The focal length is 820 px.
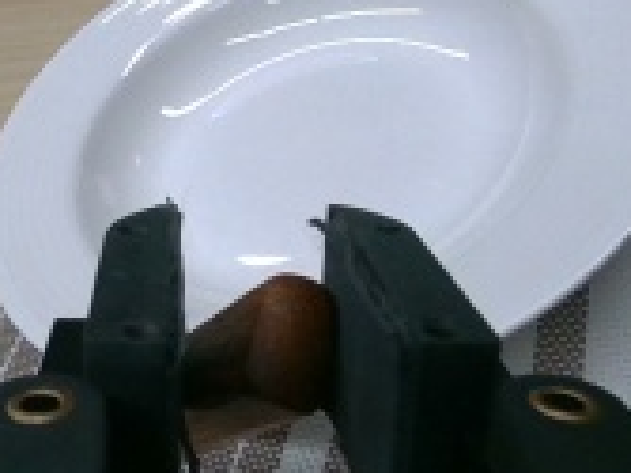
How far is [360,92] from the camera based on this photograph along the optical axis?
0.29m

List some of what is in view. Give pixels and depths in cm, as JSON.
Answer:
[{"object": "brown wooden handle", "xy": [270, 338], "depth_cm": 9.6}]

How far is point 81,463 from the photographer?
61mm

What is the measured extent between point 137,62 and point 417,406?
0.25m

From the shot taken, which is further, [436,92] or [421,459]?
[436,92]

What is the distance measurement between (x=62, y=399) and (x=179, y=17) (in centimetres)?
25.8

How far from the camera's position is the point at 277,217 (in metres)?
0.26

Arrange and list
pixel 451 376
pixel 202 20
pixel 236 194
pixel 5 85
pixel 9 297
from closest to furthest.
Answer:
pixel 451 376
pixel 9 297
pixel 236 194
pixel 202 20
pixel 5 85

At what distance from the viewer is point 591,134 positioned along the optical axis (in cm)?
22.0

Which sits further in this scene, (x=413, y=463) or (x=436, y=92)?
(x=436, y=92)

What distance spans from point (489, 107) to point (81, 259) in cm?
13.3

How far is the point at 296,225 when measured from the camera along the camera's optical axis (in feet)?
0.85

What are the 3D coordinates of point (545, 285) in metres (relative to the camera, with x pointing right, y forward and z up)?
(0.049, 0.189, -0.011)

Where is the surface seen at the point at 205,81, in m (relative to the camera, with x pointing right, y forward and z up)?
(-0.042, 0.305, 0.058)

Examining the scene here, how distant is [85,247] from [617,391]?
0.485 ft

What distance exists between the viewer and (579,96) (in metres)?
0.23

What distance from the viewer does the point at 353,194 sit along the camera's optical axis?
26.1 cm

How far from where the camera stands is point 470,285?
0.20 metres
